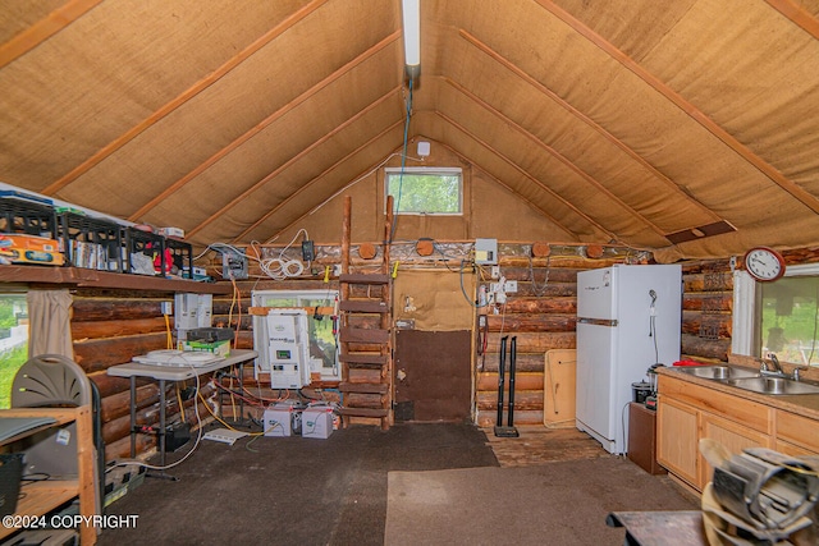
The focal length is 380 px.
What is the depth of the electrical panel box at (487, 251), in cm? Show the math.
Edges: (486, 238), (486, 265)
Actual size ≈ 33.9 cm
Size in the image = 265 − 238 = 27 px
Depth = focal length × actual size ÷ size in the image = 380 × 33.9 ÷ 27 = 477.1 cm
